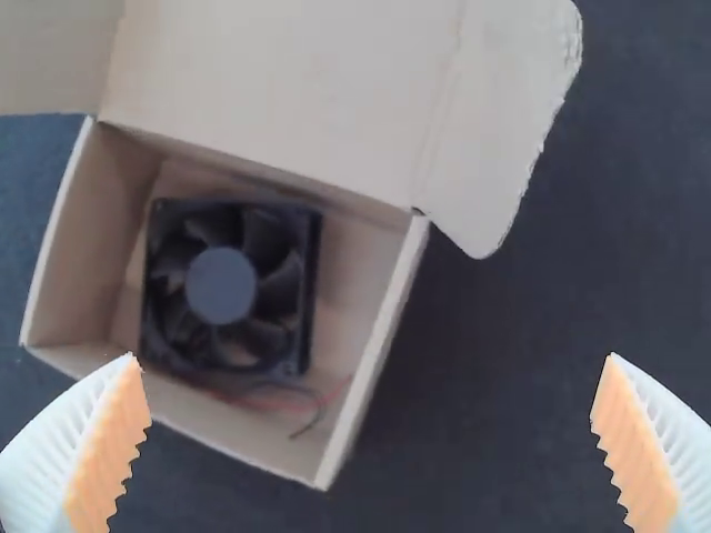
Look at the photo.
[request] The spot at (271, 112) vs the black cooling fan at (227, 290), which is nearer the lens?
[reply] spot at (271, 112)
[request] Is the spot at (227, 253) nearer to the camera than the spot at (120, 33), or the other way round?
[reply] spot at (120, 33)
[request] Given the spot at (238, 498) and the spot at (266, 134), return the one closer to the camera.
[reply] spot at (266, 134)
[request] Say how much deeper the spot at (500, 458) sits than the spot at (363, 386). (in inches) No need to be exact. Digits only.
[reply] 3
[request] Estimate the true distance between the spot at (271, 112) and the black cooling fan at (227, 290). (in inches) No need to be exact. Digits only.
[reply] 4
